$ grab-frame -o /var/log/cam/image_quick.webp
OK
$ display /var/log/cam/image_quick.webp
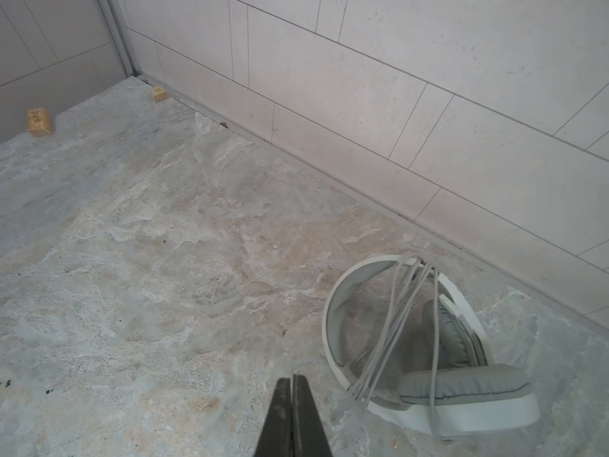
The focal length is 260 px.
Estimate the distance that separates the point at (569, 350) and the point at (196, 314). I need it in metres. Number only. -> 0.560
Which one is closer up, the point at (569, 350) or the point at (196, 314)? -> point at (196, 314)
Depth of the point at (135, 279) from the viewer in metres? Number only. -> 0.352
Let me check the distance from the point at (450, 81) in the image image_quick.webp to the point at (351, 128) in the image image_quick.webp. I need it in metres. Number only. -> 0.154
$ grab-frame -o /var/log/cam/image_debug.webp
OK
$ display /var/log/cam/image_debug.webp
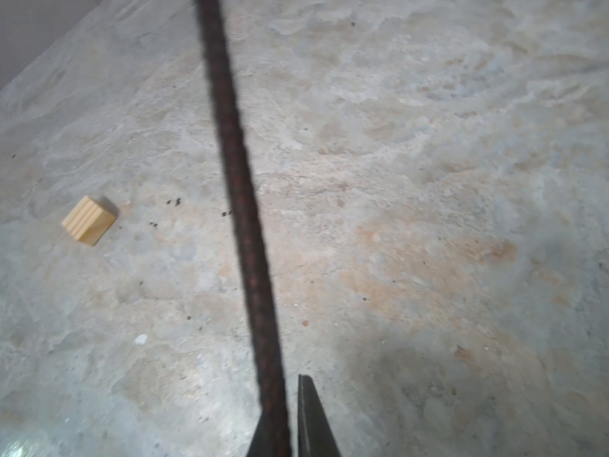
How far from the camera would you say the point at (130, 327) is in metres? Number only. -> 0.177
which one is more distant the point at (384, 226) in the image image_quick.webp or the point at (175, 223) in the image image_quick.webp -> point at (384, 226) in the image image_quick.webp
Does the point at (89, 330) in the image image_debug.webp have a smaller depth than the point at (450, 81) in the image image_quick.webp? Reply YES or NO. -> YES
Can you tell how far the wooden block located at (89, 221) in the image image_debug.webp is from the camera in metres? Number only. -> 0.204
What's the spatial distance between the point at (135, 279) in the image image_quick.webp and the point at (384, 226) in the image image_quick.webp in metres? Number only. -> 0.411
